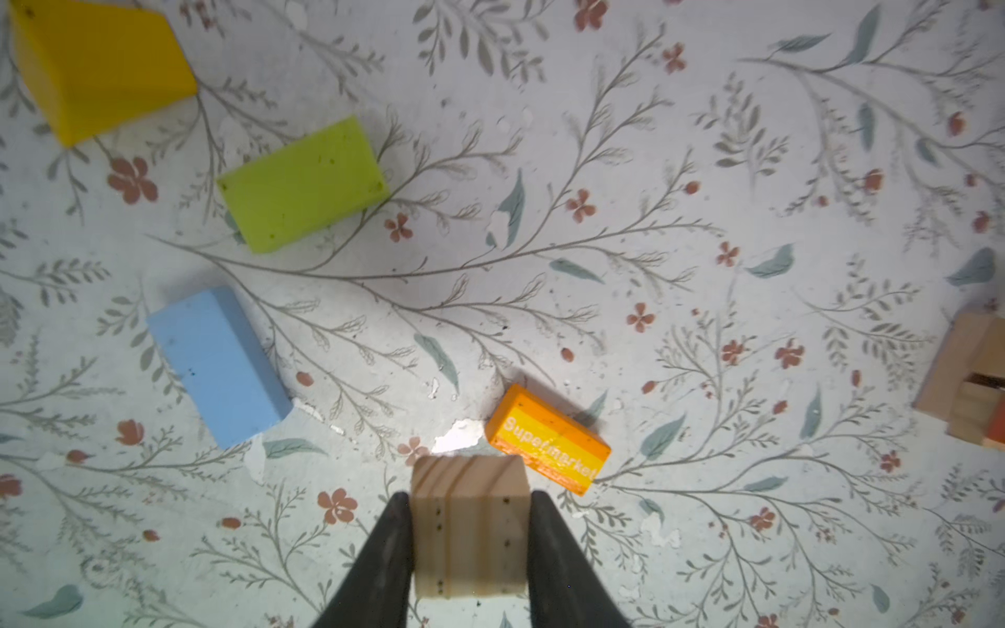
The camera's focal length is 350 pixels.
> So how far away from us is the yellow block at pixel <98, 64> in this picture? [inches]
4.8 in
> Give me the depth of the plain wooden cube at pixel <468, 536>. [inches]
3.3 in
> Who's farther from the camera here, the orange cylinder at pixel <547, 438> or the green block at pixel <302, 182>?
the orange cylinder
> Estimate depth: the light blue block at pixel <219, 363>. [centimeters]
14.8 cm
